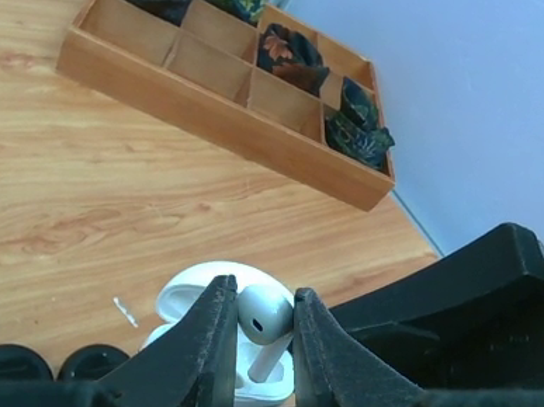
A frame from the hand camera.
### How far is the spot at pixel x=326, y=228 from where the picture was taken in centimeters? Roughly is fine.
Roughly 55 centimetres.

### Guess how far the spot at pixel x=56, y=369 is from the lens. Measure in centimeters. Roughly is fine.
Roughly 32 centimetres.

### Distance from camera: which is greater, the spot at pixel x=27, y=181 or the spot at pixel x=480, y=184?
The spot at pixel x=480, y=184.

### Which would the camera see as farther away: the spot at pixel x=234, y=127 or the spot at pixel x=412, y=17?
The spot at pixel x=412, y=17.

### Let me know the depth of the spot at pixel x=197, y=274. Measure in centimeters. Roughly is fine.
Roughly 16 centimetres.

